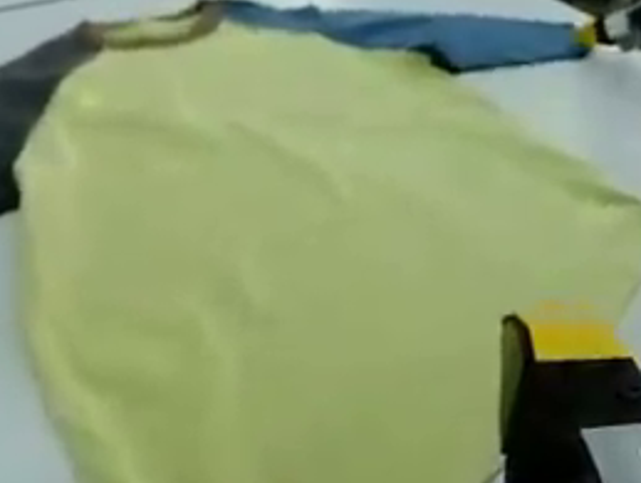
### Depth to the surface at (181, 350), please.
21.0 cm

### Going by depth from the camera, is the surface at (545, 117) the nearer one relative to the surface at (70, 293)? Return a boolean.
False

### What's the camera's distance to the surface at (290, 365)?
21.6 cm

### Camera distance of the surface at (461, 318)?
24.7 cm

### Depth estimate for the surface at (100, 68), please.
34.8 cm

